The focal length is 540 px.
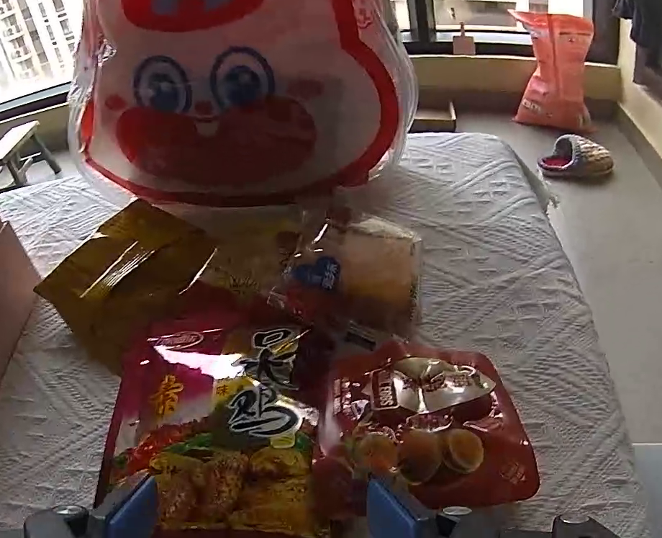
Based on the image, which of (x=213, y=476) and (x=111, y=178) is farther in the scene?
(x=111, y=178)

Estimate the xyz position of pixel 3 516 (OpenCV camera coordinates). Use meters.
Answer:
(-0.137, 0.101, 0.178)

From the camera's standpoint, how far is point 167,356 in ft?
0.725

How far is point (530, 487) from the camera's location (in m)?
0.162

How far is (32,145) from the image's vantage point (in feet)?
5.685

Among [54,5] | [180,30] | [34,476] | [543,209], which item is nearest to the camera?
[34,476]

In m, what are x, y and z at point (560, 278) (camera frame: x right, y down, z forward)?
(0.117, 0.001, 0.256)

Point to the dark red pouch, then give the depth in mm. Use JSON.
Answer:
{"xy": [433, 426], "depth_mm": 181}

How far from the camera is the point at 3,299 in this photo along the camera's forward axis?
254mm

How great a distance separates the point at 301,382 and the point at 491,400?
0.242 feet

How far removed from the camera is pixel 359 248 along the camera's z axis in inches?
9.37

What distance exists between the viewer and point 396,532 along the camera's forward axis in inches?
3.82

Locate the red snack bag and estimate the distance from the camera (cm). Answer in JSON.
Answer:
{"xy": [223, 448], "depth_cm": 18.3}

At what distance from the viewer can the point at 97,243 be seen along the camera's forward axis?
10.59 inches

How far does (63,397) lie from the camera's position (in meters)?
0.228

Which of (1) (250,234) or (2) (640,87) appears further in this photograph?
(2) (640,87)

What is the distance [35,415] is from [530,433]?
0.221 meters

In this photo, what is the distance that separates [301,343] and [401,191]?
0.148 m

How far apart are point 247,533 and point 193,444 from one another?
0.132 ft
